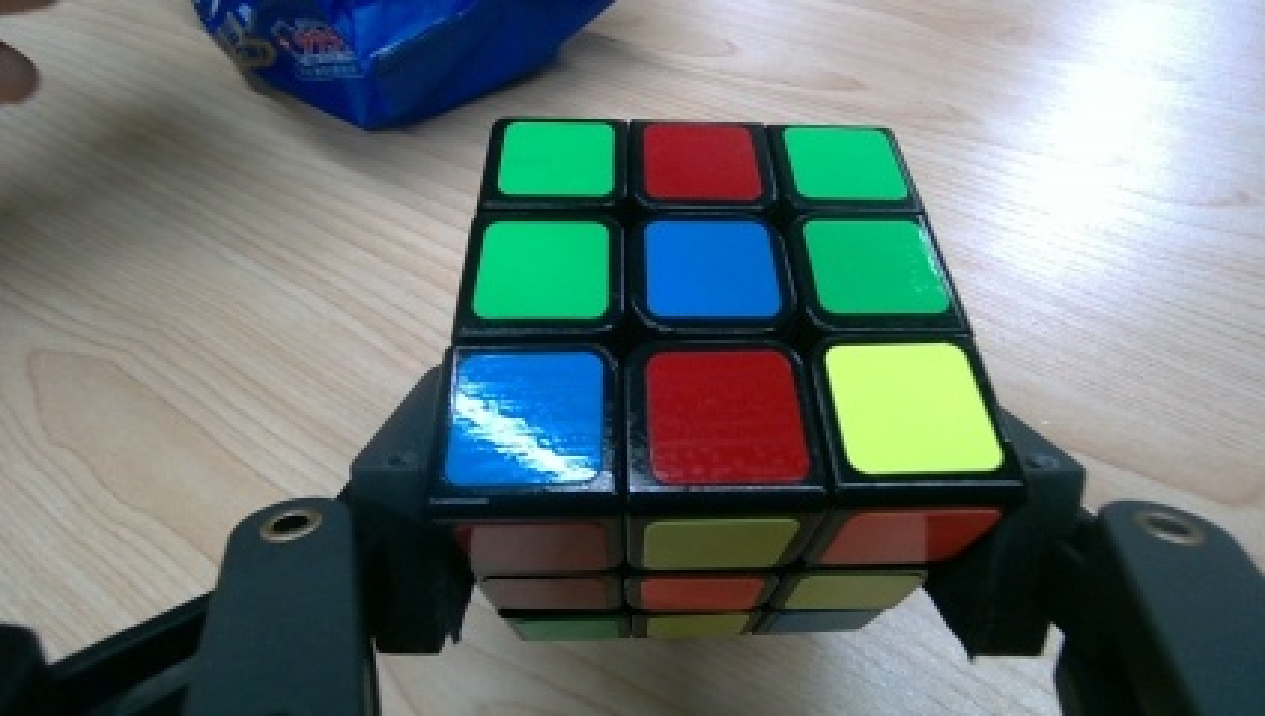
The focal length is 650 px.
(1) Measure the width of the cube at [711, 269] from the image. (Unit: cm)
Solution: 5.7 centimetres.
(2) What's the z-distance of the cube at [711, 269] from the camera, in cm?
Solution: 7.6 centimetres.
